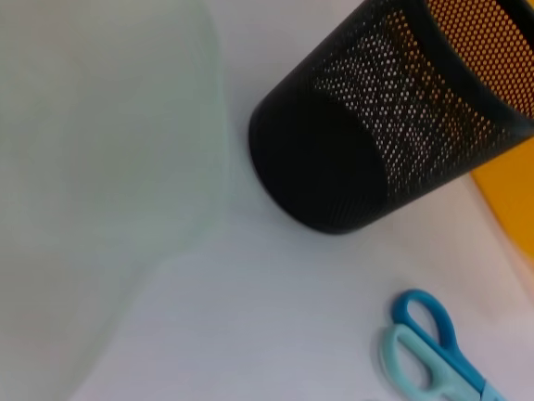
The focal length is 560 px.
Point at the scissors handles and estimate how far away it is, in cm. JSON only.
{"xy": [423, 346], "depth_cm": 24.9}
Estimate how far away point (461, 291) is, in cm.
29.0
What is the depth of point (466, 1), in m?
0.234
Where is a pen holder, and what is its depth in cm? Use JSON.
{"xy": [386, 122], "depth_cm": 20.6}
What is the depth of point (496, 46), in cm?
23.7
